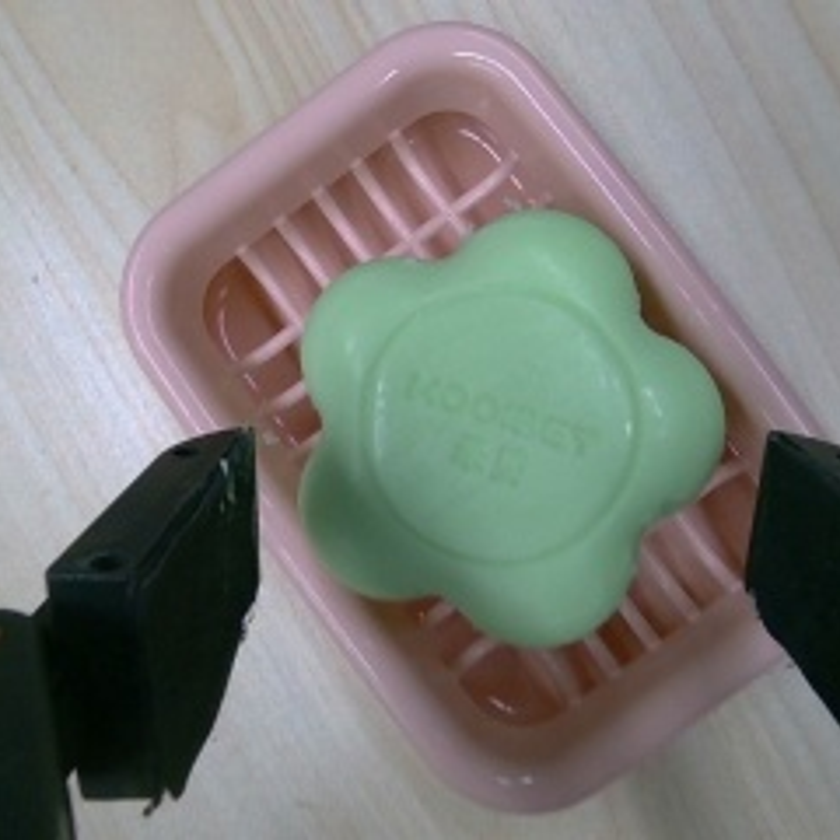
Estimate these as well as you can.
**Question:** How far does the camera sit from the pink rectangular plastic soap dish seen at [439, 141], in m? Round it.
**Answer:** 0.14 m

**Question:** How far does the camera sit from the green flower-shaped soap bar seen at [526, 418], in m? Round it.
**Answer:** 0.10 m

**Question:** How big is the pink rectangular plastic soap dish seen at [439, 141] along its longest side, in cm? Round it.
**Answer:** 12 cm

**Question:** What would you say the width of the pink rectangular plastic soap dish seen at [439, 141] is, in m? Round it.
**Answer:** 0.08 m

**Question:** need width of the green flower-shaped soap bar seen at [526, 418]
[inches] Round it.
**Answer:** 2 in

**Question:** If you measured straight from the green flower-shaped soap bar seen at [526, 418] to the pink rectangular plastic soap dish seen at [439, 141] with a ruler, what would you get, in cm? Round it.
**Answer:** 7 cm

